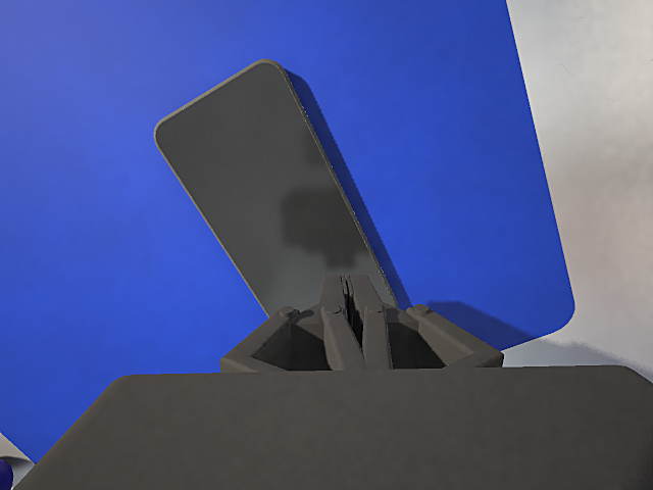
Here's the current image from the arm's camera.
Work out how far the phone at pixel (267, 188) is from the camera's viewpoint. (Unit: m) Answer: 0.145 meters.
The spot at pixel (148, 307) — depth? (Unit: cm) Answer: About 17.7 centimeters.
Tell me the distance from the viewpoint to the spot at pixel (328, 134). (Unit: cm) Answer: The depth is 14.4 centimeters.
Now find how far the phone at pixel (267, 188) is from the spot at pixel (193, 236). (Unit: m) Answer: That's roughly 0.054 meters.
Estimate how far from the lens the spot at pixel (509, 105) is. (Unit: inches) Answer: That's 5.5 inches.
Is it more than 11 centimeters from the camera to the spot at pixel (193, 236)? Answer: yep
